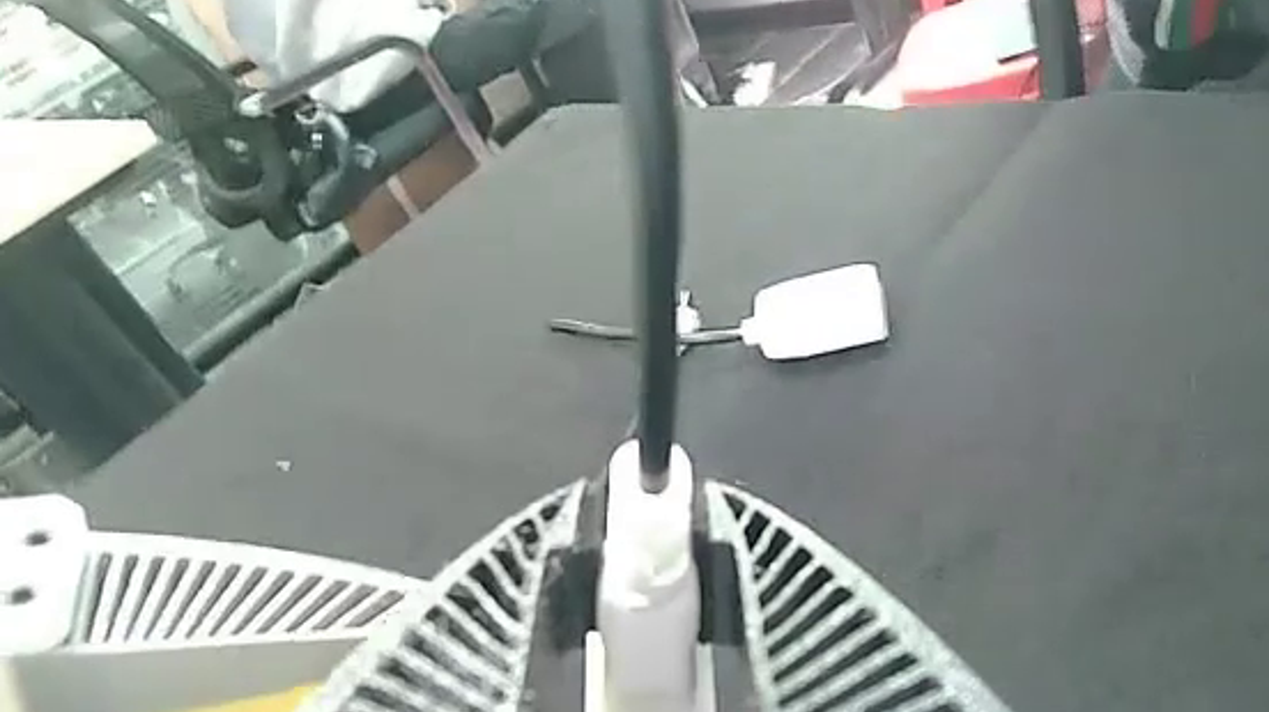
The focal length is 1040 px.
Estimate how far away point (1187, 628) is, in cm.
27.3
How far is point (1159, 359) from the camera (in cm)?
35.6
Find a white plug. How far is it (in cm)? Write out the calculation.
Position in the image: (651, 669)
Edge pixels: (596, 604), (700, 604)
Span in the image = 700 - 596 = 104 px
Real span ≈ 1.2 cm
Depth = focal length · real span / span in the image = 1040 · 1.2 / 104 = 12.0 cm
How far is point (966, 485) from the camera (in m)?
0.344
